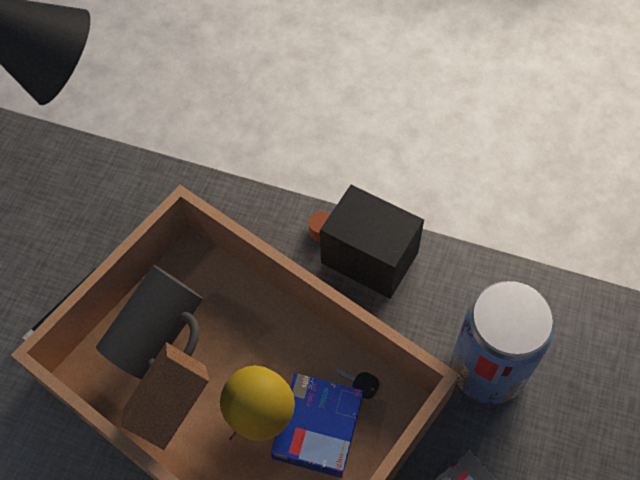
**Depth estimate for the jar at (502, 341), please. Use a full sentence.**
The camera is separated from the jar at (502, 341) by 0.75 meters.

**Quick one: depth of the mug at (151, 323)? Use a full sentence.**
The depth at the mug at (151, 323) is 0.83 meters.

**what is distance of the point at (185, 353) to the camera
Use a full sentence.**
Seen from the camera, the point at (185, 353) lies at a depth of 0.82 meters.

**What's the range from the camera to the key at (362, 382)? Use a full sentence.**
The depth of the key at (362, 382) is 0.88 meters.

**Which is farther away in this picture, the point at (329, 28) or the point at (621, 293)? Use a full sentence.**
Looking at the point at (329, 28) and the point at (621, 293), the one further back is the point at (329, 28).

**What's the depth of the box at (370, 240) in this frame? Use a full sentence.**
As far as I can tell, the box at (370, 240) is 0.88 meters from the camera.

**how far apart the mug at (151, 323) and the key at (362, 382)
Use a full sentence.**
Measured in 3D, the distance from the mug at (151, 323) to the key at (362, 382) is 0.24 meters.

